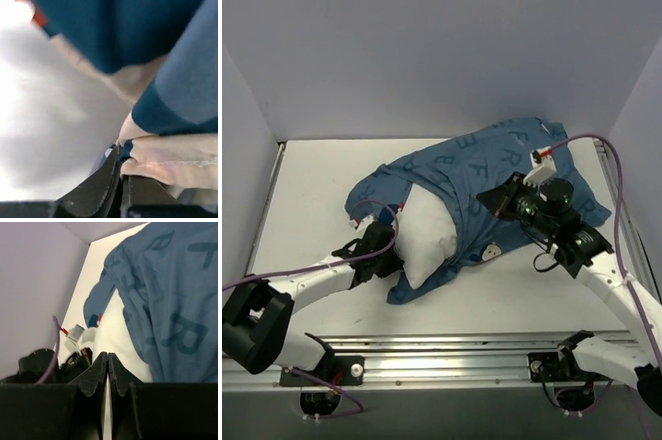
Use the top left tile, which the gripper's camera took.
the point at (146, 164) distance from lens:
11.0 centimeters
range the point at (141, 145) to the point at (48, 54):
7.3 centimeters
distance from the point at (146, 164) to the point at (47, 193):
8.7 centimeters
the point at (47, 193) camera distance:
17.1 centimeters
